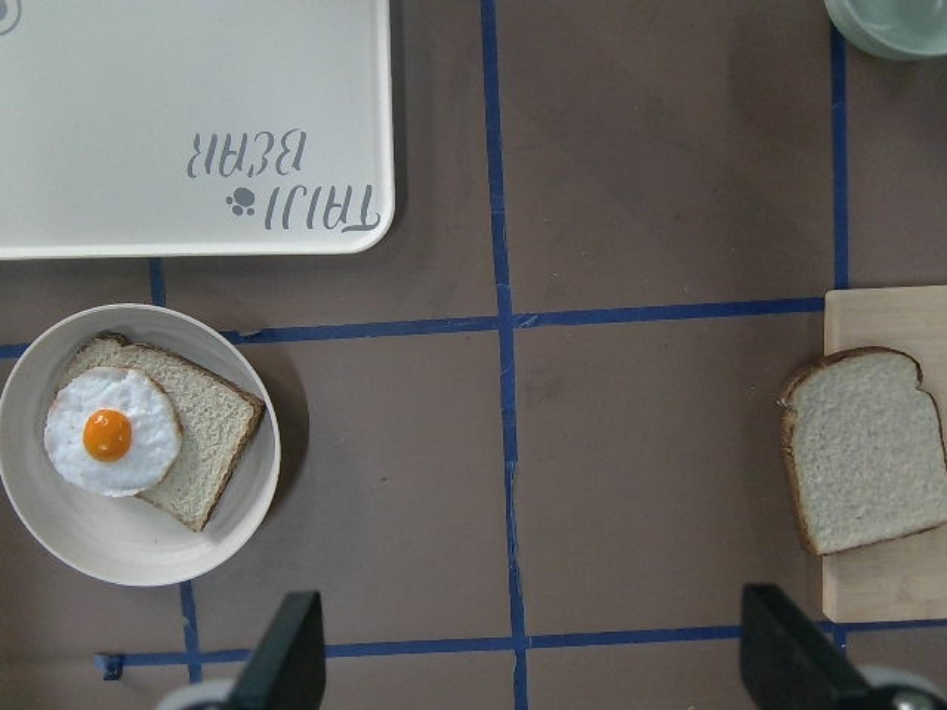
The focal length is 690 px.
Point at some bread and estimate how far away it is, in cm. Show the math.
Location: (863, 444)
Opposite edges: (843, 352), (883, 539)
Size in pixels = sqrt((883 - 843)**2 + (539 - 352)**2) = 191 px
True size ~ 13.4 cm
Depth = focal length * true size / size in pixels = 690 * 13.4 / 191 = 48.4 cm
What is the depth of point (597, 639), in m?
0.509
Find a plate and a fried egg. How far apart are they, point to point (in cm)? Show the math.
Plate: at (120, 540), depth ~ 49.8 cm
Fried egg: at (113, 429), depth ~ 46.1 cm
Offset in the image plane ~ 8.6 cm
Depth offset = 49.8 - 46.1 = 3.7 cm
Total distance = sqrt(offset in the image plane**2 + depth offset**2) = sqrt(8.6**2 + 3.7**2) = 9.4 cm
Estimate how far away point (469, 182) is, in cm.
47.8
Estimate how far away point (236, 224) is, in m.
0.481
